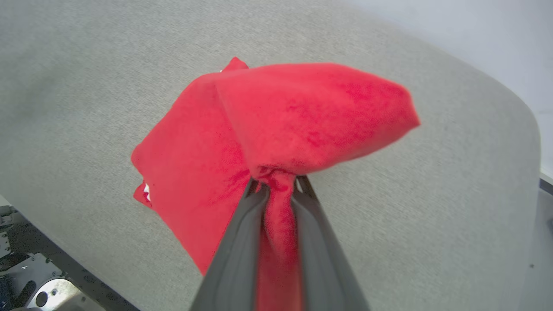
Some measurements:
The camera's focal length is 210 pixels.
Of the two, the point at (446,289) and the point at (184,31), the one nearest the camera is the point at (446,289).
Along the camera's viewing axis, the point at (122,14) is twenty-nine centimetres out.
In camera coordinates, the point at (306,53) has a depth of twenty-nine centimetres.
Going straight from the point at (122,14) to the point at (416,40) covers forty-five centimetres.
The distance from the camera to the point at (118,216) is twenty-three centimetres.
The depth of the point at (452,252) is twenty-three centimetres.
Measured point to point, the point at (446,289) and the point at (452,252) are four centimetres apart.
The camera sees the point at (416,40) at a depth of thirty-three centimetres.
